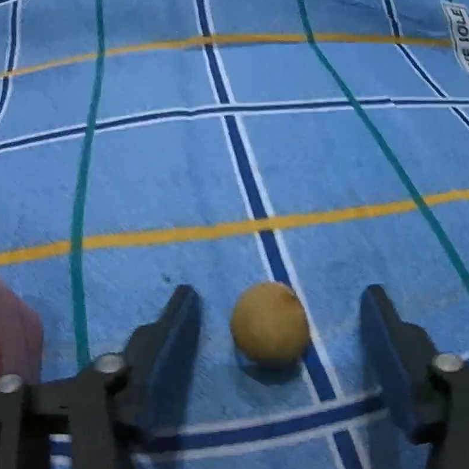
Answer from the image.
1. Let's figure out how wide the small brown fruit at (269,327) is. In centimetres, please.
2.4 centimetres.
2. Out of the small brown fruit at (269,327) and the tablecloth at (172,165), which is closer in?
The small brown fruit.
